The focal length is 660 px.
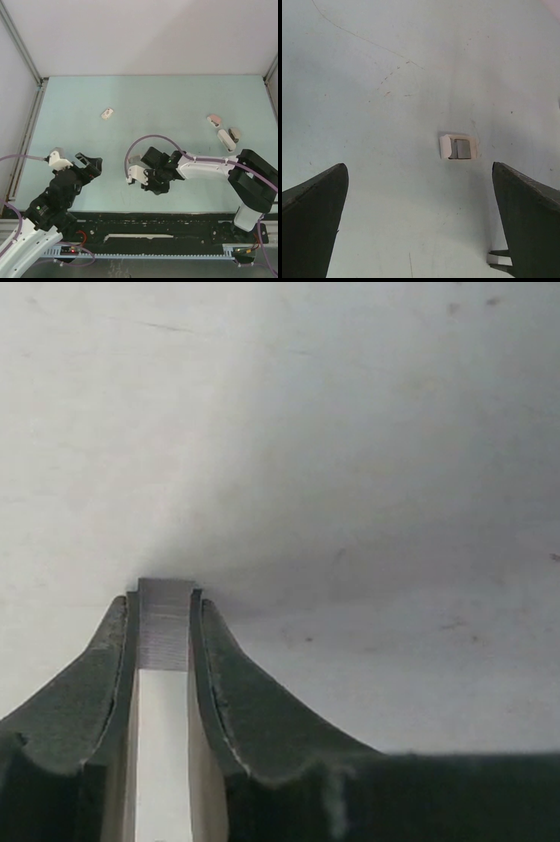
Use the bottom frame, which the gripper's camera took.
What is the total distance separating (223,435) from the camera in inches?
5.19

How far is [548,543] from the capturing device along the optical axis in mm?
151

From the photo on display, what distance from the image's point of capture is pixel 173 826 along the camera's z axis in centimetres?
18.6

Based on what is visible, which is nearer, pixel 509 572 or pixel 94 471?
pixel 94 471

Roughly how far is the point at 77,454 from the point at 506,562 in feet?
0.31

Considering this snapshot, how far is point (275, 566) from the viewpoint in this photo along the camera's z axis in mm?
148

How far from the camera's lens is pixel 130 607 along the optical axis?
0.13 meters

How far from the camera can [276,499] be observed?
0.14 meters

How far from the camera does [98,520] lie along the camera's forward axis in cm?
13.8

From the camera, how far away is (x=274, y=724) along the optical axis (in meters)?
0.08

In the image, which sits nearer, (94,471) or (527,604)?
(94,471)

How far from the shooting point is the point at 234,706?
0.09 meters

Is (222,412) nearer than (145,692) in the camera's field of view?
Yes

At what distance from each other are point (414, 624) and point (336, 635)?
0.02 metres

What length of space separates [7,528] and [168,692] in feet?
0.19

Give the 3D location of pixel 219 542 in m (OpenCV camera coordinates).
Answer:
(-0.014, -0.004, 0.143)

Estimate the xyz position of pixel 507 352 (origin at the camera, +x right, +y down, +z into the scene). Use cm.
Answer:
(4.2, -4.0, 12.9)

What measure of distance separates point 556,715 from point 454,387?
3.53 inches

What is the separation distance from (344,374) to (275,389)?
0.01m

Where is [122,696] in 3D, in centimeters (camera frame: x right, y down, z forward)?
(-2.2, 1.8, 8.8)

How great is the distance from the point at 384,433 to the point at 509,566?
0.04m
